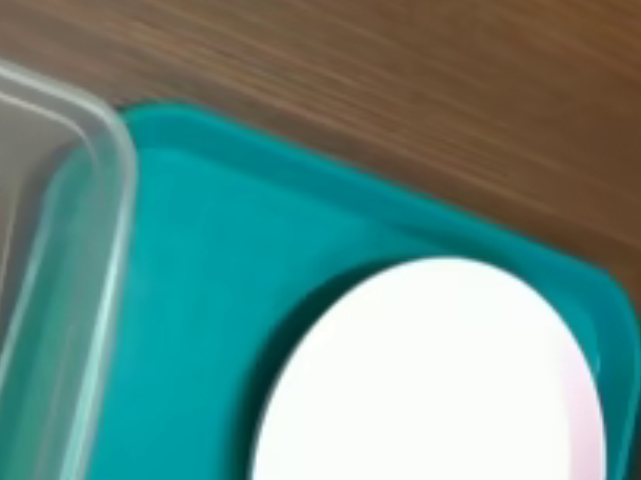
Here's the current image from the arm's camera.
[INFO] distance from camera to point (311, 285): 43 cm
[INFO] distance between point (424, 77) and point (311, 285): 11 cm
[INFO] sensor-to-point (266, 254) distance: 42 cm
